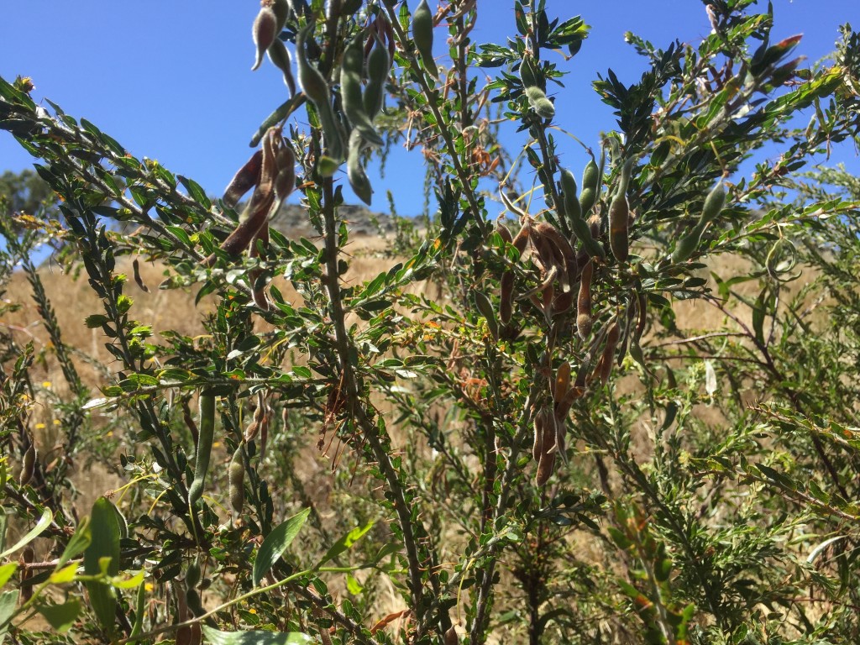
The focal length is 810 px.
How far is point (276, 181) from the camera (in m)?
0.32
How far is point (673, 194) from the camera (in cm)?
44.2
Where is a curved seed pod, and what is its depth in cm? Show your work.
Location: (203, 445)
Edges: (191, 506), (210, 394)
Span in pixels = √((210 - 191)² + (506 - 394)²) = 114 px
Physical span ≈ 5.6 cm
Depth = focal length × physical span / span in pixels = 810 × 5.6 / 114 = 39.8 cm
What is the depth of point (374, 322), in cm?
43.1
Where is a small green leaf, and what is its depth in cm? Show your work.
Location: (278, 544)
Edges: (254, 584), (306, 508)
Span in pixels = √((306 - 254)² + (584 - 508)²) = 92 px
Physical span ≈ 4.1 cm
Depth = focal length × physical span / span in pixels = 810 × 4.1 / 92 = 36.1 cm
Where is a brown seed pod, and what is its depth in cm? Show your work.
Location: (584, 302)
Edges: (583, 339), (589, 259)
Span in pixels = √((589 - 583)² + (339 - 259)²) = 80 px
Physical span ≈ 3.8 cm
Depth = focal length × physical span / span in pixels = 810 × 3.8 / 80 = 38.5 cm
